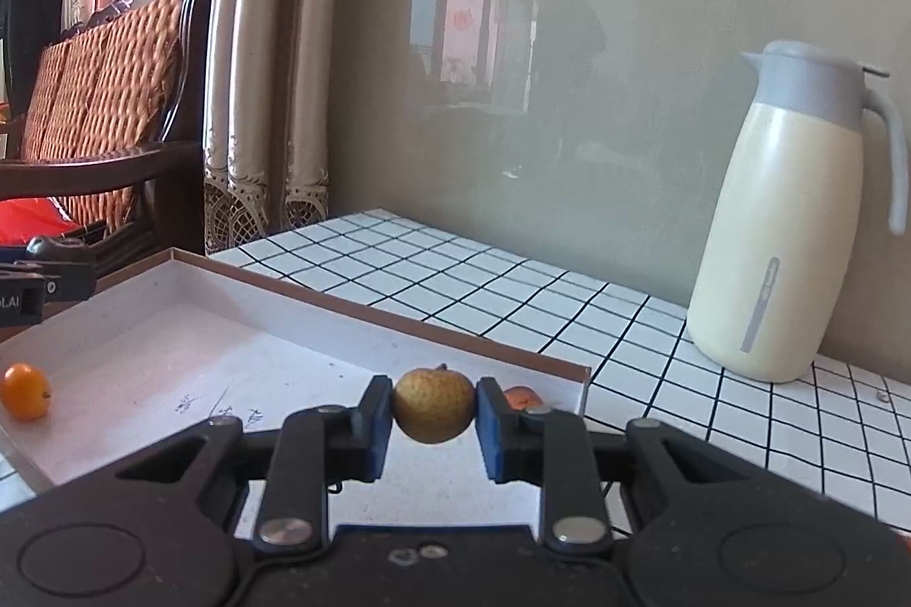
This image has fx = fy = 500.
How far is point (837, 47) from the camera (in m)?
0.329
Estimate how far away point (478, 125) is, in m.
0.593
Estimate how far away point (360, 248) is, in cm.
54.2
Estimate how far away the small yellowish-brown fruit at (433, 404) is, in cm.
14.0
